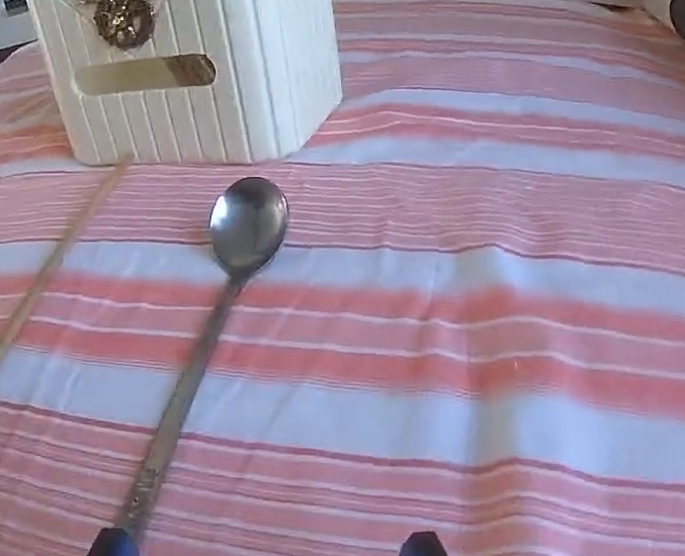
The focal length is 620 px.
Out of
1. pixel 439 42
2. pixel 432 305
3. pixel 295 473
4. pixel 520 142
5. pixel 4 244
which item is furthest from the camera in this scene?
pixel 439 42

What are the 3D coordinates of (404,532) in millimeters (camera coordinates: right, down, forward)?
(17, 66, 153)

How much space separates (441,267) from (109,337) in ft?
0.440

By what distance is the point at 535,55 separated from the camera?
48.4 cm

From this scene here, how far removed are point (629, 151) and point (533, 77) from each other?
0.425 feet

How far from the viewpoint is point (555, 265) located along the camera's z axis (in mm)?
246

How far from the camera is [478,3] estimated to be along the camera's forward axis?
0.676m

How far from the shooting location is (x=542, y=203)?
0.939 ft

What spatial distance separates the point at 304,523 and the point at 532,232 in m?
0.169

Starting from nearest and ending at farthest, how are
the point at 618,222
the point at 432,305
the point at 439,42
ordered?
the point at 432,305
the point at 618,222
the point at 439,42

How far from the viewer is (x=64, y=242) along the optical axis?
0.290 metres

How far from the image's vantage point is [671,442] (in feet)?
0.557

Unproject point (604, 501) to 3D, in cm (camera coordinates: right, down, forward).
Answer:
(7.5, 5.9, 15.5)

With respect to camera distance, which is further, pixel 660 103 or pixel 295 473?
pixel 660 103

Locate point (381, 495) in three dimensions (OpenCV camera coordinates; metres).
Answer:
(0.012, 0.059, 0.163)

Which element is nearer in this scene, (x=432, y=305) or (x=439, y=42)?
(x=432, y=305)

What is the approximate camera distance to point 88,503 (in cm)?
16.3

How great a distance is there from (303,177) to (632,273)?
171 mm

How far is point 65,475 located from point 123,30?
243mm

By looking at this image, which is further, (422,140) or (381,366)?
(422,140)

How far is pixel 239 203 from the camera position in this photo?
0.262 m

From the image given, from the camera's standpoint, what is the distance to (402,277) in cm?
24.7

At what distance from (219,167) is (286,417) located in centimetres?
19.5
